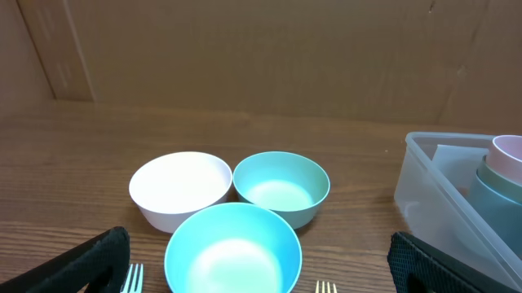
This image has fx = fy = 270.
Question: When the green cup at pixel (281,181) is moved to the pale pink cup at pixel (504,157), does it go right or left in the photo?
Answer: right

Question: Seen in this image, does the gripper lie right or left of the blue bowl at pixel (232,253)?
Answer: right

Question: Would you say the green cup at pixel (281,181) is closer to the viewer than the pale pink cup at pixel (504,157), or farther from the viewer?
Answer: farther

Question: The direction from the green cup at pixel (281,181) to the blue bowl at pixel (232,253) in the image: down or up?
Answer: down

Question: On screen, relative to the blue bowl at pixel (232,253), is the pale pink cup at pixel (504,157) up or down?
Answer: up

